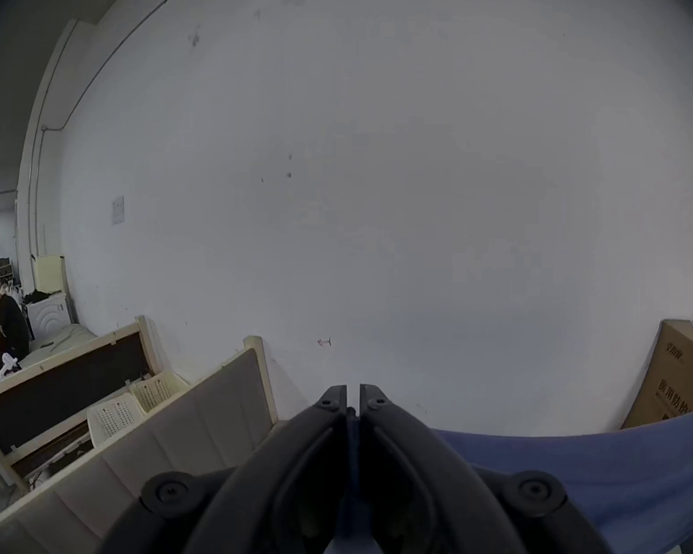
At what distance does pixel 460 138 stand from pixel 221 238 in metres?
0.849

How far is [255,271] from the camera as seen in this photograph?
85.2 cm

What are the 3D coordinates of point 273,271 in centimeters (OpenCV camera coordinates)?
(-24.1, -1.9, 82.7)

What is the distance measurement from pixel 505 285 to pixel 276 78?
38.55 inches

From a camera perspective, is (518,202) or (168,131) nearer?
(518,202)

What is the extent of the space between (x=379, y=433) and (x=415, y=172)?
67.0 cm

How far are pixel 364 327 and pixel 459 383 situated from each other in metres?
0.351

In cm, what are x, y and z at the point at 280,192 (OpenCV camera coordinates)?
(-21.0, -26.7, 76.6)

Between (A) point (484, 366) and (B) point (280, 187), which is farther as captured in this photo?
(B) point (280, 187)

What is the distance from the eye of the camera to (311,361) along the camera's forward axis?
0.851 metres

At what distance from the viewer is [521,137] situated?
0.514 m

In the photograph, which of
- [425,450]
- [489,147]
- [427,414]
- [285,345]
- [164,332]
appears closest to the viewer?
[425,450]

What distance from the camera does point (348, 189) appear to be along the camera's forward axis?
0.698m

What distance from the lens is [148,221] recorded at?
3.367ft

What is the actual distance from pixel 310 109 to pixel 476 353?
0.894 m

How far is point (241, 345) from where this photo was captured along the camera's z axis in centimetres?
94.8

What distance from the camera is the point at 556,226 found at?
0.531 m

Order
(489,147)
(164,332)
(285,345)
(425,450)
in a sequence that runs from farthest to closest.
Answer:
(164,332) → (285,345) → (489,147) → (425,450)

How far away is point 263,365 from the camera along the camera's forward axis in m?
0.899

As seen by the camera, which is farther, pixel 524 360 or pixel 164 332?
pixel 164 332

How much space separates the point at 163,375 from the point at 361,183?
1440 millimetres

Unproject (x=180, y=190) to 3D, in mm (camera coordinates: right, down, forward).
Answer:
(-710, -374, 913)

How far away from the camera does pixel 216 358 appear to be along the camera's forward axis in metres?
1.024
